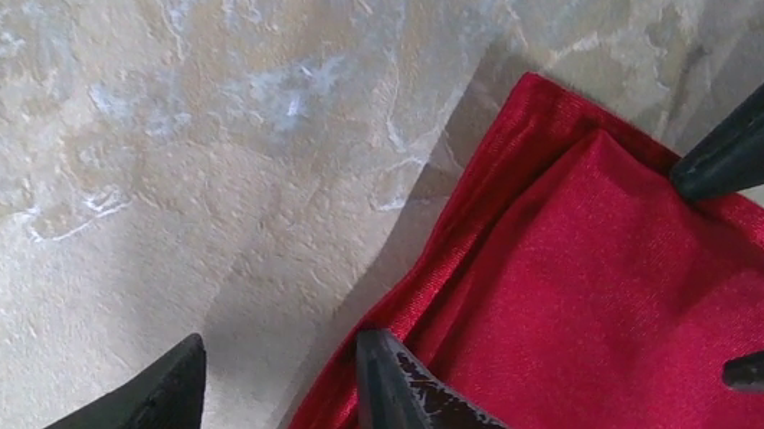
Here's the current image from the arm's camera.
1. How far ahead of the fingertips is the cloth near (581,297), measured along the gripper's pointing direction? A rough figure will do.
8 millimeters
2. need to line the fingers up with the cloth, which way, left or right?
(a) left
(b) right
(b) right
